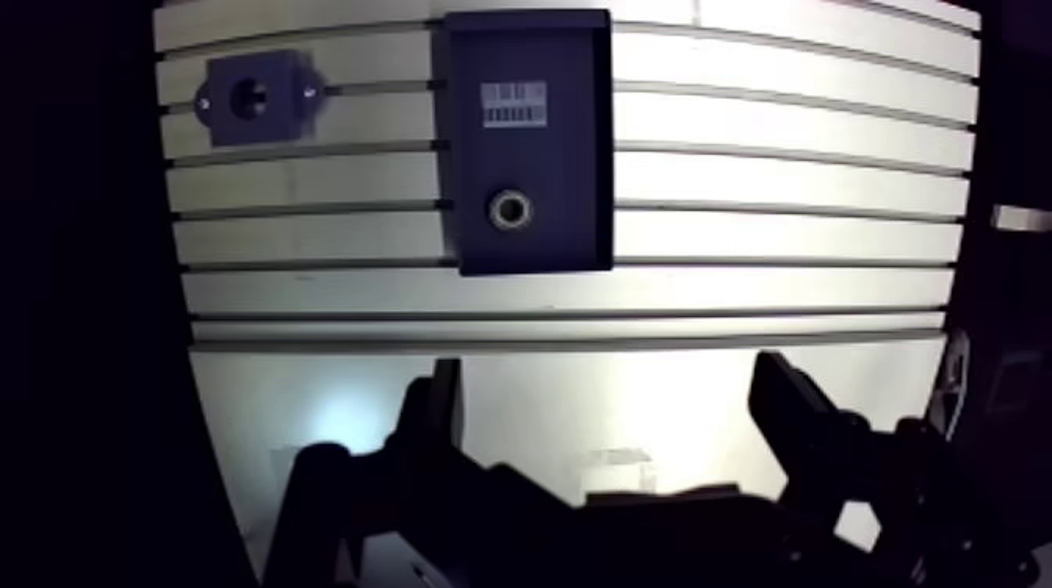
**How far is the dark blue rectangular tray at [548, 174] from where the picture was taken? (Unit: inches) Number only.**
18.9

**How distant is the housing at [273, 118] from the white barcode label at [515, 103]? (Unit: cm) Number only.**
19.5

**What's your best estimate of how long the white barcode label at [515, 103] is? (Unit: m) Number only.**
0.052

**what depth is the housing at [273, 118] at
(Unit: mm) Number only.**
441

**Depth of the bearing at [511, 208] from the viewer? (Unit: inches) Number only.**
19.2

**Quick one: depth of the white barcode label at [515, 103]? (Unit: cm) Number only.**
45.9

